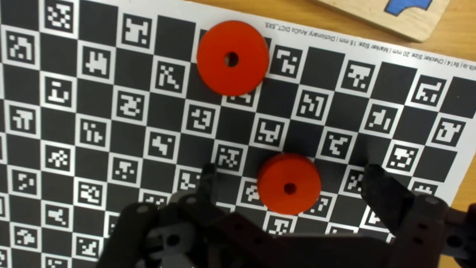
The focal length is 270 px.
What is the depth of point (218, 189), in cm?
16.9
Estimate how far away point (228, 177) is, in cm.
16.7
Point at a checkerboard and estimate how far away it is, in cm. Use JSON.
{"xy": [128, 137], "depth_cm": 16.0}
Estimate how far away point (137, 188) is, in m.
0.17
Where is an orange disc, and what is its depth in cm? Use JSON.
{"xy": [289, 174], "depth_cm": 15.0}
